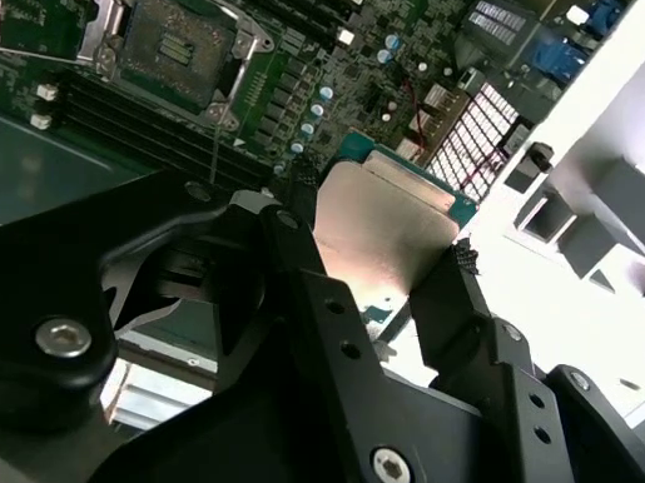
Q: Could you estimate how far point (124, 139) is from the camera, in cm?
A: 33.6 cm.
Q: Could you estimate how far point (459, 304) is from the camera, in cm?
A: 13.0 cm.
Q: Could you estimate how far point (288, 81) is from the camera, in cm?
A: 30.9 cm.
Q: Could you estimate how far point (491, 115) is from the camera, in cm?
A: 24.7 cm.
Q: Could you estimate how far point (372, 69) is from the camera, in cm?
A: 30.9 cm.
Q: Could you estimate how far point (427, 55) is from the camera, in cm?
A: 30.4 cm.
